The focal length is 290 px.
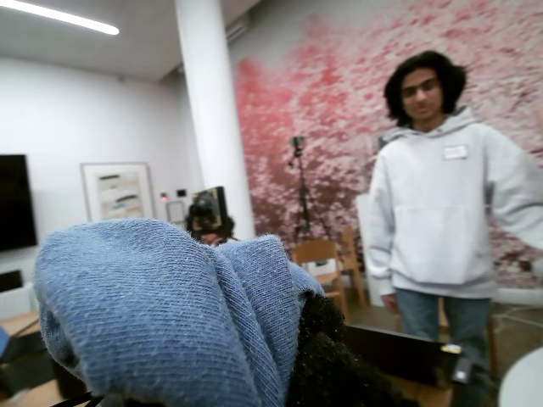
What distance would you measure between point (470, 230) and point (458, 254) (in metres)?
0.087

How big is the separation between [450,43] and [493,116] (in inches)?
26.42

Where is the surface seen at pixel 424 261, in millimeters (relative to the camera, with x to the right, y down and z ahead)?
(526, 211, 1012)

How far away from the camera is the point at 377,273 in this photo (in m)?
1.164

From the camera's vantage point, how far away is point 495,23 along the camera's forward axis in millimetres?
2157

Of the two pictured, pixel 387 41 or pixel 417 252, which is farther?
pixel 387 41

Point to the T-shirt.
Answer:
(162, 315)

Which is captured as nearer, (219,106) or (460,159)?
(460,159)

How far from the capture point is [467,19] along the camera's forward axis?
7.382ft

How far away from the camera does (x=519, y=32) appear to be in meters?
2.084

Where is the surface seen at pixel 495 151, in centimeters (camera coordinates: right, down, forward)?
(71.2, -15.6, 93.4)

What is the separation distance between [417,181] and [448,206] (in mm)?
125

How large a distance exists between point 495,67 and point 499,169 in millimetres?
1834

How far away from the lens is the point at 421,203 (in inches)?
39.80

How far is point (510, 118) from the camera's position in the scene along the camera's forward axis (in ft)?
7.142

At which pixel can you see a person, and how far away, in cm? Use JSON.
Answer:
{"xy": [433, 213], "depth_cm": 99.1}

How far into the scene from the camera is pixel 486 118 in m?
2.247

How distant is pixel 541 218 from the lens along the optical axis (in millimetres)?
864
